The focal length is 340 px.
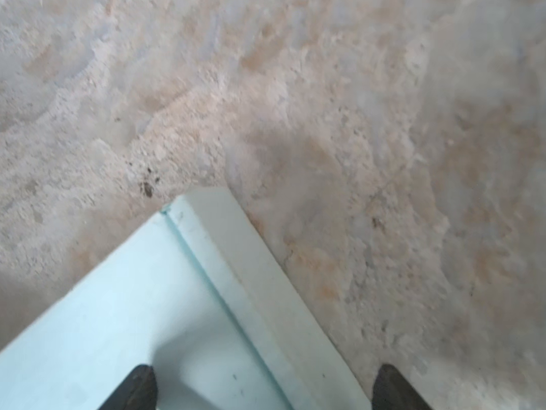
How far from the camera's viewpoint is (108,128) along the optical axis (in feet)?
0.456

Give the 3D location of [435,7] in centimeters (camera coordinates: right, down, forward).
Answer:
(5.0, -5.7, 10.6)

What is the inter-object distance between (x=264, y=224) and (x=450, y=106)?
0.071 m

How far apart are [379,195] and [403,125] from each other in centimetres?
2.3

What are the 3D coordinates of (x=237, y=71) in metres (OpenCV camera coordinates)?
(-0.013, -0.046, 0.123)

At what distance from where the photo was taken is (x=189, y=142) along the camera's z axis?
131 millimetres

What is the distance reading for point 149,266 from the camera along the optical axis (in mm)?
93

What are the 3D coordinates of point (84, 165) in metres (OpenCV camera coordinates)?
(-0.082, -0.016, 0.144)

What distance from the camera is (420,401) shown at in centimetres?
8.2

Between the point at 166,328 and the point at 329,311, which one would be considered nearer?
the point at 166,328

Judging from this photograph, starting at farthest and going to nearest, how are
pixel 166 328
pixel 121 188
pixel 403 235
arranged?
pixel 121 188, pixel 403 235, pixel 166 328

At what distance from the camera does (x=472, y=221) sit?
111 millimetres

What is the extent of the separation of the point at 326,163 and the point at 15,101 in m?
0.142

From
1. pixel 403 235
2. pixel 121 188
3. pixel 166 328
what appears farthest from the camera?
pixel 121 188

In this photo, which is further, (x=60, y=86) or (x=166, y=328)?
(x=60, y=86)

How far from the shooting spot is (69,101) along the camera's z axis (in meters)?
0.142

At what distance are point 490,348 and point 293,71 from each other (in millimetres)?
106

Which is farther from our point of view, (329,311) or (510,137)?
(329,311)

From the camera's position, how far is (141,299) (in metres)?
0.095

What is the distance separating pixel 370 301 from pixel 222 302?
0.058 metres

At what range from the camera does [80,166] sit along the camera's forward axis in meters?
0.145

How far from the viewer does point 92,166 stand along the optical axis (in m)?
0.143

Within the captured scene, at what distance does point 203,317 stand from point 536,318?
0.101m
